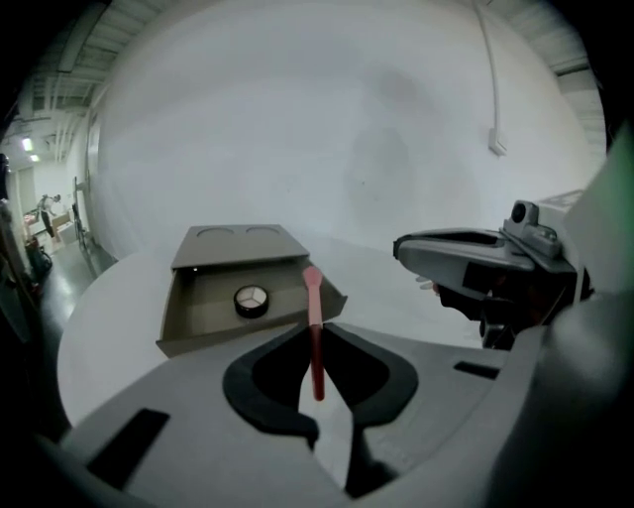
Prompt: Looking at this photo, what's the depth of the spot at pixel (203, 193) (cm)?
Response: Roughly 56.0 centimetres from the viewpoint.

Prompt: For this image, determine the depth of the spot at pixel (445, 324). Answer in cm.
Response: It's about 22.7 centimetres away.

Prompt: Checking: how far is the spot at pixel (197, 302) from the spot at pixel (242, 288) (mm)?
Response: About 74 millimetres, straight-line.

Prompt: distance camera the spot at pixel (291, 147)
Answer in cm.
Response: 45.4 centimetres.

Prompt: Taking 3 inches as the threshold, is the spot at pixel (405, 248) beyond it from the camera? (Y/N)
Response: Y

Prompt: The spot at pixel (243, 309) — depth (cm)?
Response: About 17.9 centimetres from the camera.

